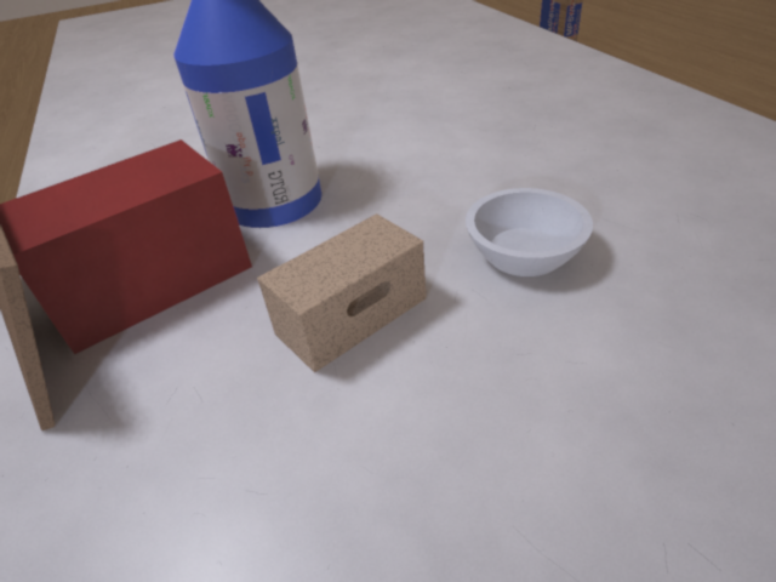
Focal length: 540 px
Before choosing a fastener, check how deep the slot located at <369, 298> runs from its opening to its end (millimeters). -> 7
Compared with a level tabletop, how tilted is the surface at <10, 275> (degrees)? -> 90
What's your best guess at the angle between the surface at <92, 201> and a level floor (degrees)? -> 0
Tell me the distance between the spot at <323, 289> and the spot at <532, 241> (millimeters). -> 137
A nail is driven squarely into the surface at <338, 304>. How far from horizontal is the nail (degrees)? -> 0
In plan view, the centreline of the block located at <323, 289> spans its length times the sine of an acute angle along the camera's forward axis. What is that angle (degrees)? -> 41
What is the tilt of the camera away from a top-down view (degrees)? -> 49
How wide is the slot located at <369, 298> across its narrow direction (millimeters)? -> 10
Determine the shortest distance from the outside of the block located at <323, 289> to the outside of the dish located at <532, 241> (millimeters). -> 34
